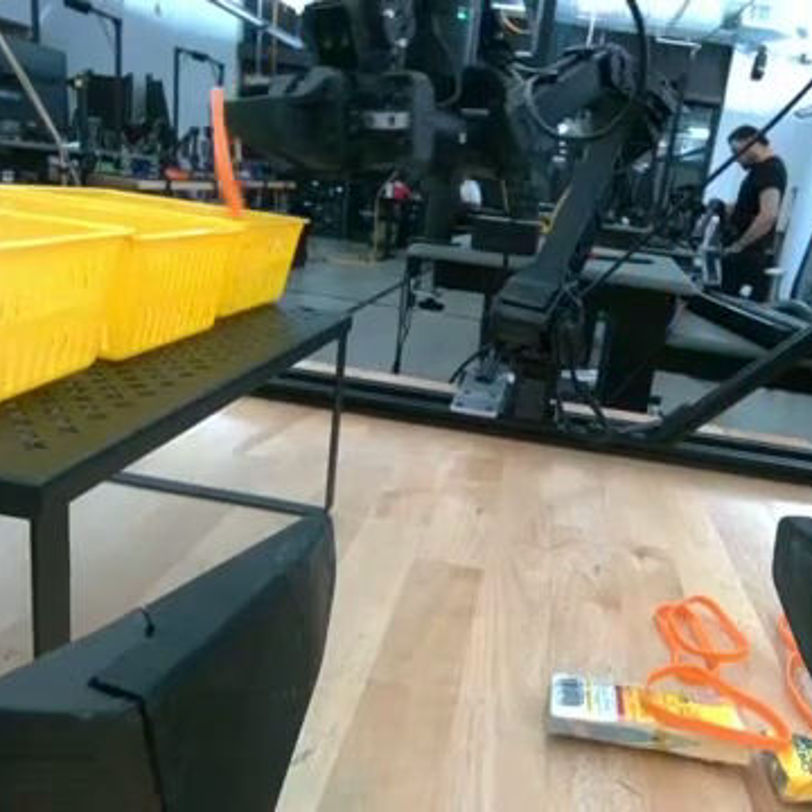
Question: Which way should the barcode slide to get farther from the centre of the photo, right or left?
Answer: right

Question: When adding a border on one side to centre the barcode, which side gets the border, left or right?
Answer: right

